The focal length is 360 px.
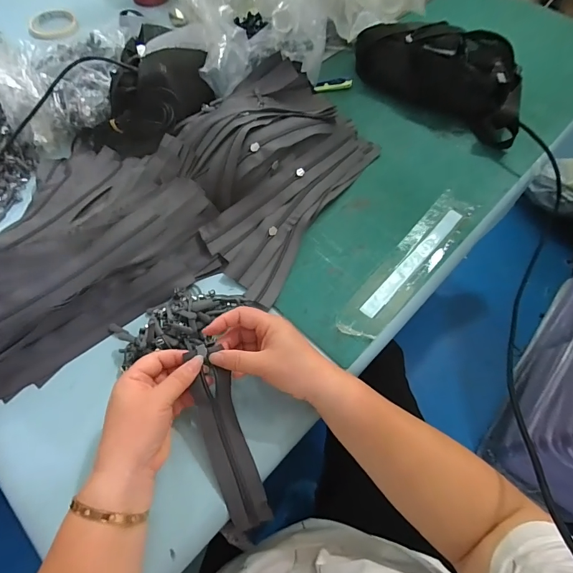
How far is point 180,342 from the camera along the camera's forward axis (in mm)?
411

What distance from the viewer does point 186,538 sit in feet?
1.130

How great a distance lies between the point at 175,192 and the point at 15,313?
0.749 ft

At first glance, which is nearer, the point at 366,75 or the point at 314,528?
the point at 314,528

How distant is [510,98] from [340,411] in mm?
572

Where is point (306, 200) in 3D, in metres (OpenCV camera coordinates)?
(0.028, -0.121, 0.509)

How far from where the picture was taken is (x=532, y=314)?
4.037 feet

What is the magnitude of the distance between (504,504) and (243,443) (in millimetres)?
241

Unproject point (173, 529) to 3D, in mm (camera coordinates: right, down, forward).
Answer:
(-107, 230, 343)

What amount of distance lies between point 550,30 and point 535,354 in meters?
0.830

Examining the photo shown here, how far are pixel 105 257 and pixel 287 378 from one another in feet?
0.869

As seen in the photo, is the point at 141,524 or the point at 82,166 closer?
the point at 141,524

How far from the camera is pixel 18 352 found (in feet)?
1.316

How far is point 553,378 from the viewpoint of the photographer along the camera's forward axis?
36.49 inches

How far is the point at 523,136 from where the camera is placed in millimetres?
557

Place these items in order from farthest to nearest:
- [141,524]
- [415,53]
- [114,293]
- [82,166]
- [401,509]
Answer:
[415,53] > [82,166] > [114,293] > [401,509] > [141,524]

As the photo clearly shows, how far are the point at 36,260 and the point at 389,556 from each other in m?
0.513

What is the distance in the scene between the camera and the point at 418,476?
12.91 inches

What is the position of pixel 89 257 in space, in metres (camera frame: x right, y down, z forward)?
(-0.233, -0.034, 0.430)

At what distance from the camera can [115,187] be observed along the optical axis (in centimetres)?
50.6

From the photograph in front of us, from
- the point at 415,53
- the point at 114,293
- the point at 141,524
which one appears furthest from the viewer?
the point at 415,53

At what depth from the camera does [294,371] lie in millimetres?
341

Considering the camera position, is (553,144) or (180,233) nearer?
(180,233)
